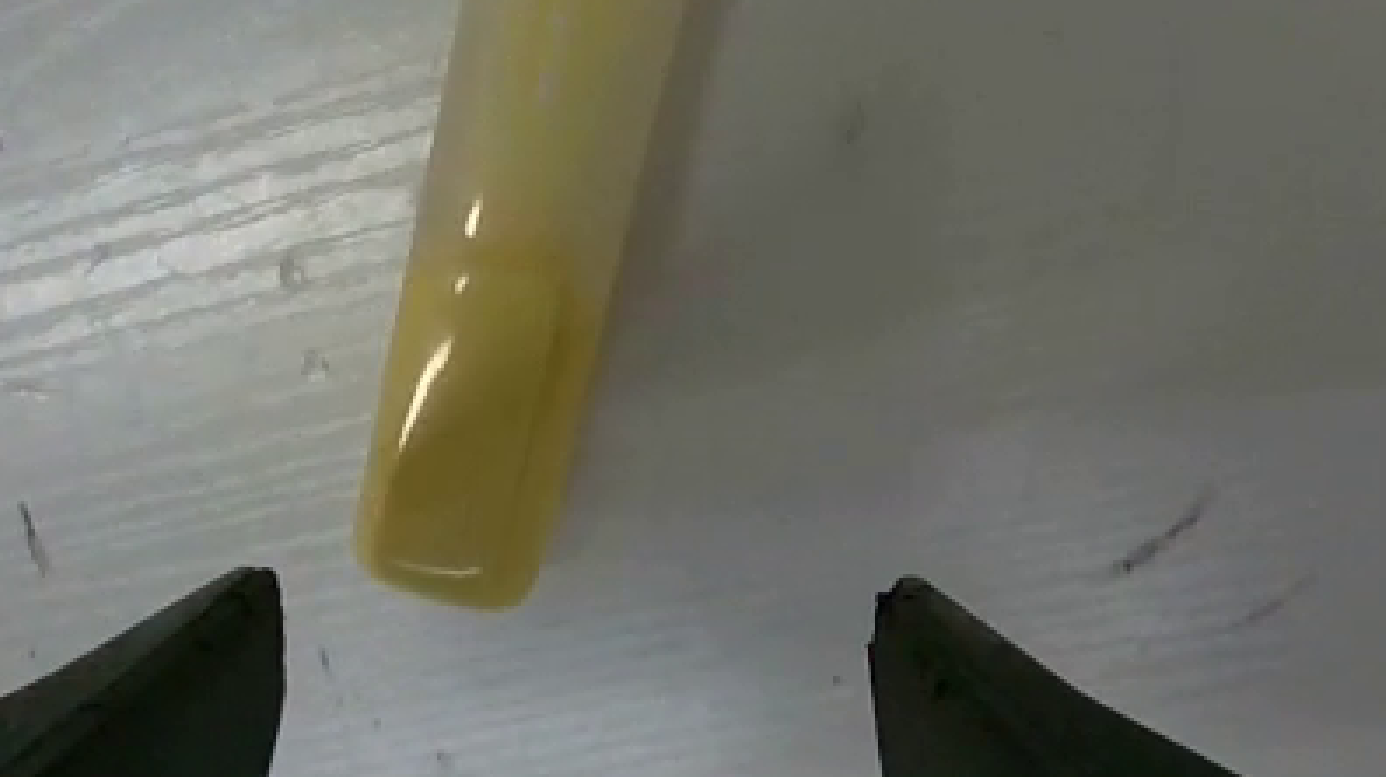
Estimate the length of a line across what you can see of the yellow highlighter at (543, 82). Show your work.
Real size ~ 2.5 cm
Opposite edges: (451, 59), (655, 110)
Apparent size = sqrt((655 - 451)**2 + (110 - 59)**2) = 210 px
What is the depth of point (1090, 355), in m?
0.162
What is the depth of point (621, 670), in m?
0.183
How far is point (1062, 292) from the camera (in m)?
0.160
